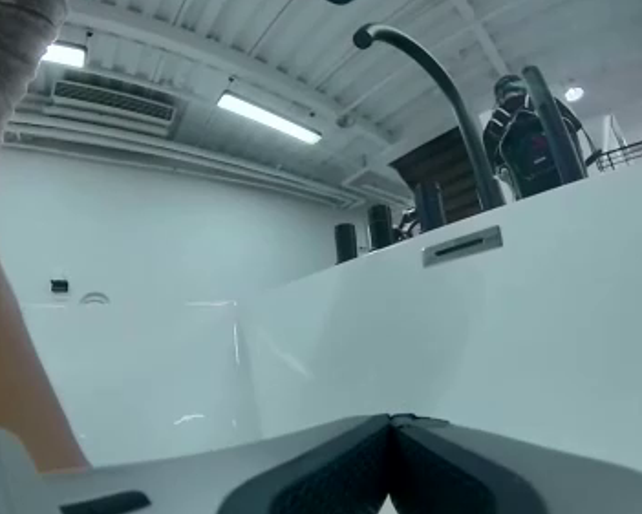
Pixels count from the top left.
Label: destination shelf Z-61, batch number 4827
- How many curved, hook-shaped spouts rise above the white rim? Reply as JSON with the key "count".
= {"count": 1}
- Along the viewing direction, how far away is the tap at pixel 461,116 in metres?
= 0.35
- the depth at the spot at pixel 185,225 in metres?
= 3.30
- Which is farther from the spot the photo was taken from, the spot at pixel 191,381 or the spot at pixel 408,247?
= spot at pixel 191,381
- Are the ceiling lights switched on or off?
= The ceiling lights are switched on.
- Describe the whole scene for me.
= The camera looks up from inside a glossy white basin or tub, with a dark curved spout and several dark cylinders standing along its rim. Above is a pale ceiling with beams, pipes, a vent and bright lights. The gripper is at the bottom of the view, and part of an arm shows on the left.
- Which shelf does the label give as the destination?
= Shelf Z-61
